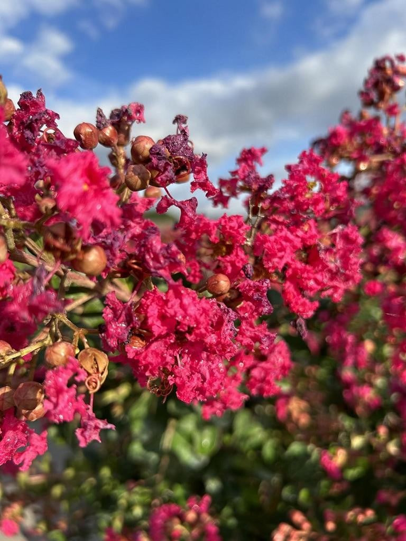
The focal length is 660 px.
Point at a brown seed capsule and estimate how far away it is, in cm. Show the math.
Position in the image: (61, 241)
Opposite edges: (51, 225), (73, 257)
Size in pixels = √((73 − 51)² + (257 − 225)²) = 39 px
True size ≈ 1.0 cm
Depth = focal length × true size / size in pixels = 660 × 1.0 / 39 = 16.9 cm
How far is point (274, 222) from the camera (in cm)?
23.1
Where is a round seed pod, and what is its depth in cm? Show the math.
Position in the image: (94, 362)
Opposite edges: (82, 350), (107, 375)
Size in pixels = √((107 − 82)² + (375 − 350)²) = 35 px
True size ≈ 1.1 cm
Depth = focal length × true size / size in pixels = 660 × 1.1 / 35 = 20.7 cm
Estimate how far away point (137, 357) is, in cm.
20.1
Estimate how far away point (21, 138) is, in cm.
20.2
